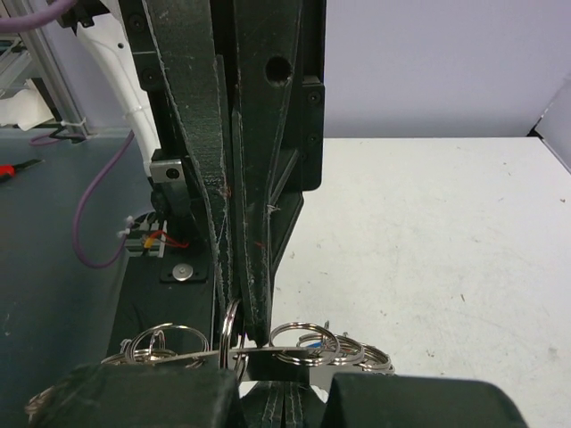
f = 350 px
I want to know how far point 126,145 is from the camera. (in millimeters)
660 mm

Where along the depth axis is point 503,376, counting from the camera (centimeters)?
44.6 cm

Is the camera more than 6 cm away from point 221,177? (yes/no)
Yes

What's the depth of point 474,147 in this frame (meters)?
0.757 m

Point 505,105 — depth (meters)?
0.769 m

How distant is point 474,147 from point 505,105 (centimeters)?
12.4 cm

